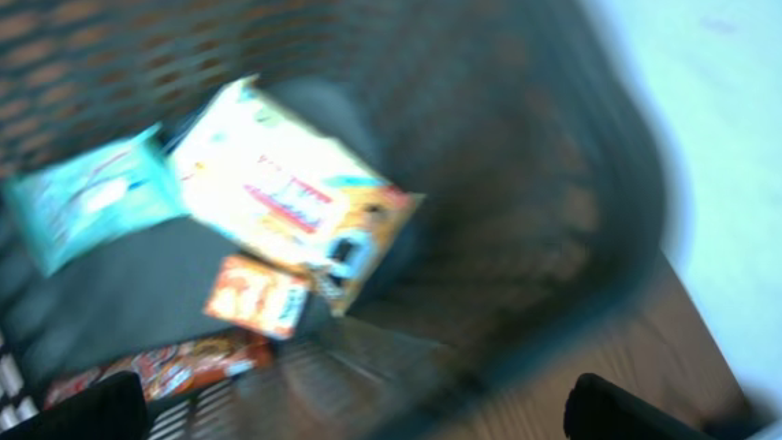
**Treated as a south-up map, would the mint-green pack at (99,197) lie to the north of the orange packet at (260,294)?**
No.

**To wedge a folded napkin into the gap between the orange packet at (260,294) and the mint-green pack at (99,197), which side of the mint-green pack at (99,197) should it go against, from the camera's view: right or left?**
Right.

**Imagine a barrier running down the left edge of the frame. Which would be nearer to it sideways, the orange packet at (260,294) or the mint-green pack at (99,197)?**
The mint-green pack.

